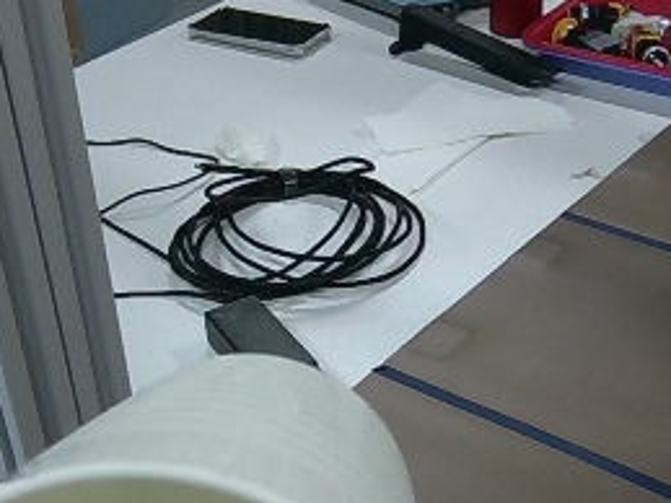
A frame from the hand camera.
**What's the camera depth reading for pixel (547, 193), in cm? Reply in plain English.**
The estimated depth of pixel (547, 193) from the camera is 111.7 centimeters.

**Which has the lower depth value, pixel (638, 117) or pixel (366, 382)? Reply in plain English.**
Pixel (638, 117) and pixel (366, 382) differ in depth, and the closer of them is pixel (366, 382).

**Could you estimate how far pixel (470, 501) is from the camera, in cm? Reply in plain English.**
Seen from the camera, pixel (470, 501) lies at a depth of 67.7 centimeters.

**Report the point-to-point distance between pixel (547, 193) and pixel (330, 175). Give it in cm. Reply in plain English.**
A straight line from pixel (547, 193) to pixel (330, 175) would be 20.4 centimeters long.

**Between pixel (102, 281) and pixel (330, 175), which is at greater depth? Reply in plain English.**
Seen from the camera, of pixel (102, 281) and pixel (330, 175) the further one is pixel (330, 175).

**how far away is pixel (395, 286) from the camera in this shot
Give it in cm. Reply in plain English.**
Looking through the camera, pixel (395, 286) is about 100.1 centimeters away.

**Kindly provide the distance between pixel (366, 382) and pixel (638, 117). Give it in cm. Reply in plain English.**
The direct distance between pixel (366, 382) and pixel (638, 117) works out to 58.9 centimeters.

